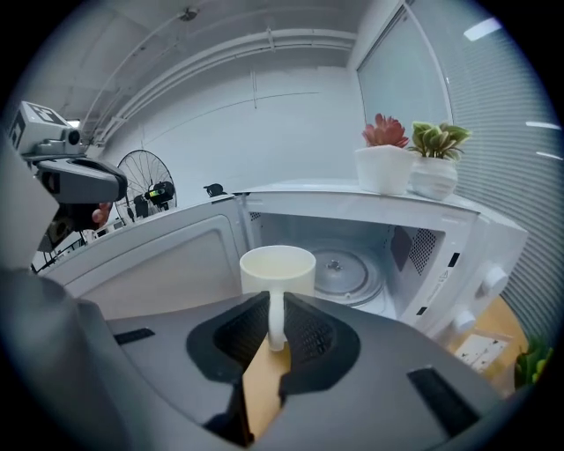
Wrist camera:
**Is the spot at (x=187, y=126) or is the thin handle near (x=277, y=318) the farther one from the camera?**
the spot at (x=187, y=126)

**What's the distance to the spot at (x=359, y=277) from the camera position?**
0.283 m

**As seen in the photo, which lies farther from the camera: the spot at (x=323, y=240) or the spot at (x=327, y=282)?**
the spot at (x=323, y=240)

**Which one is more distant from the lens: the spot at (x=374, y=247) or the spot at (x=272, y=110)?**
the spot at (x=272, y=110)

